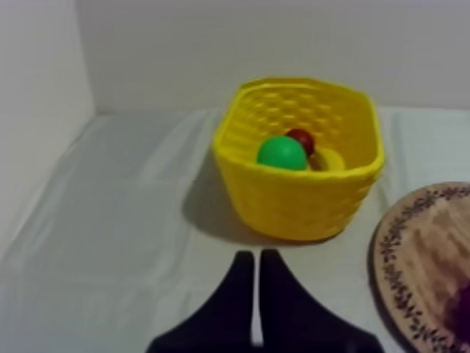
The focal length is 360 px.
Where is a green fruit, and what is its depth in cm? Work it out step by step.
Position in the image: (282, 152)
Edge pixels: (259, 147), (305, 156)
Span in the image = √((305 − 259)² + (156 − 147)²) = 47 px
Actual span ≈ 5.8 cm
Depth = focal length × actual span ÷ span in the image = 360 × 5.8 ÷ 47 = 44.4 cm
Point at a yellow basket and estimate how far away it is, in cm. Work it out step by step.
Position in the image: (297, 205)
Edge pixels: (214, 140), (376, 177)
Span in the image = √((376 − 214)² + (177 − 140)²) = 166 px
Actual span ≈ 17.6 cm
Depth = focal length × actual span ÷ span in the image = 360 × 17.6 ÷ 166 = 38.2 cm
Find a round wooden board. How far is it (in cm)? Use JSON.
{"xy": [462, 227], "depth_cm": 39.3}
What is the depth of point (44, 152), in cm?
55.6
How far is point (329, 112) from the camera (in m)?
0.528
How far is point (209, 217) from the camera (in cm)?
46.0
